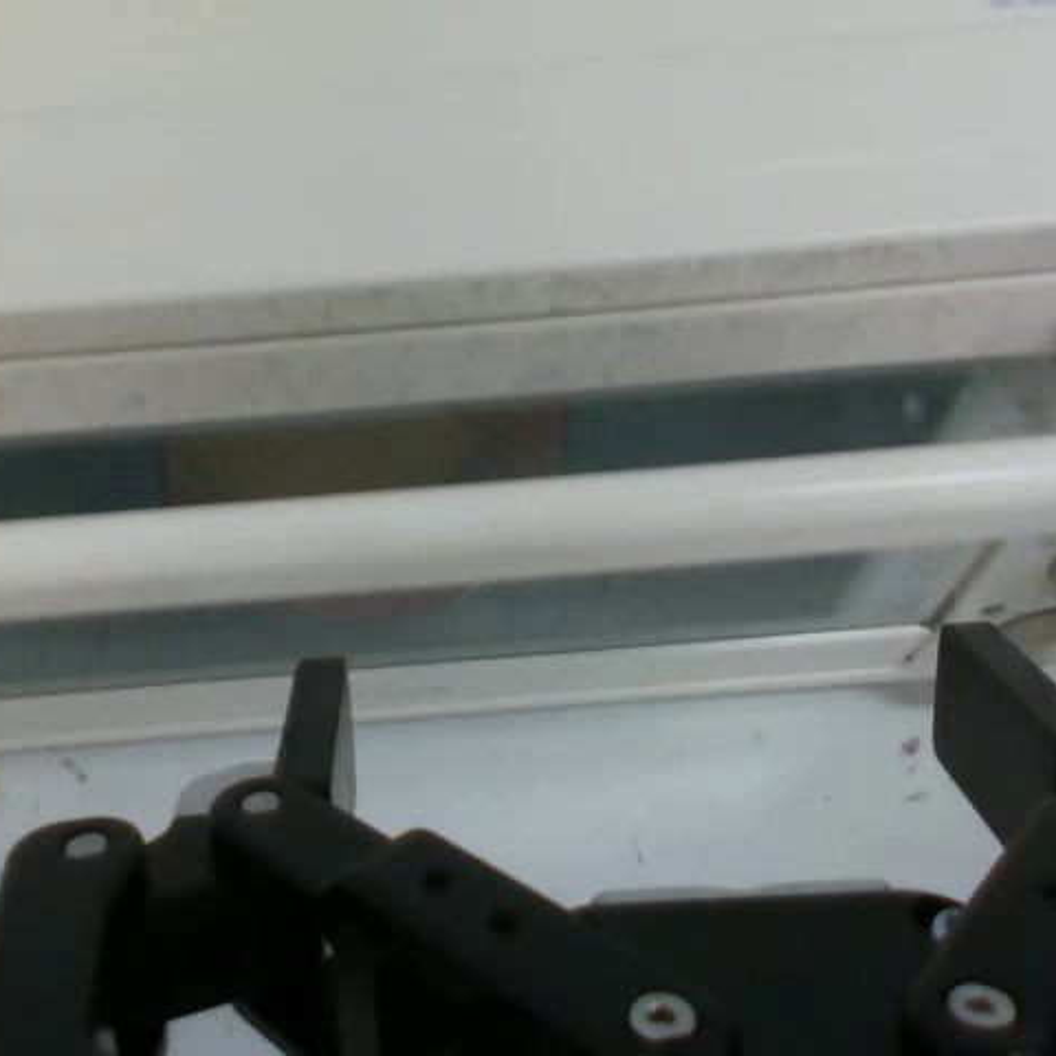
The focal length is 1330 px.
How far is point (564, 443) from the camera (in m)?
0.34
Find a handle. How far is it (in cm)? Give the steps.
Position in the image: (427, 542)
Edge pixels: (422, 489), (430, 586)
Span in the image = sqrt((430 - 422)^2 + (586 - 489)^2) = 97 px
True span: about 2.1 cm
Distance from the camera = focal length * true span / span in the image = 1330 * 2.1 / 97 = 28.8 cm
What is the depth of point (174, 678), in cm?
48.8
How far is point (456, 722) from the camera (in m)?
0.54
